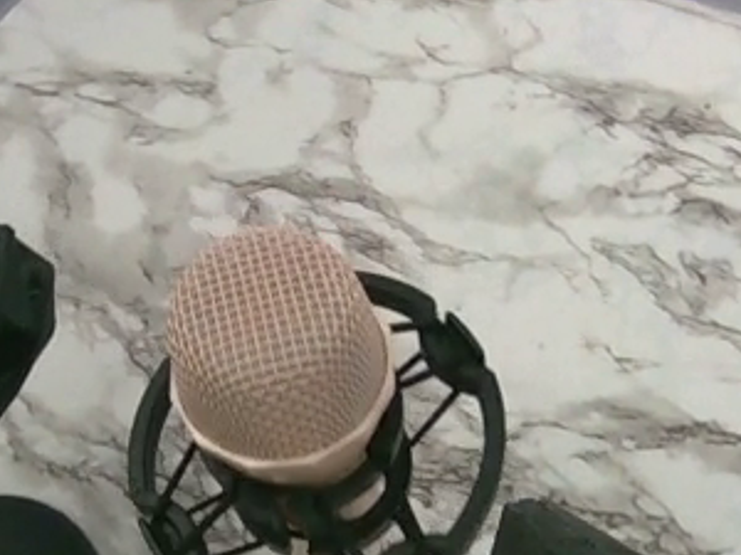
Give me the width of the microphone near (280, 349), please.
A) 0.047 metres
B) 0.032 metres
A)
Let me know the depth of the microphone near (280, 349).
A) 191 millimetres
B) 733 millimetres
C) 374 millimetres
A)
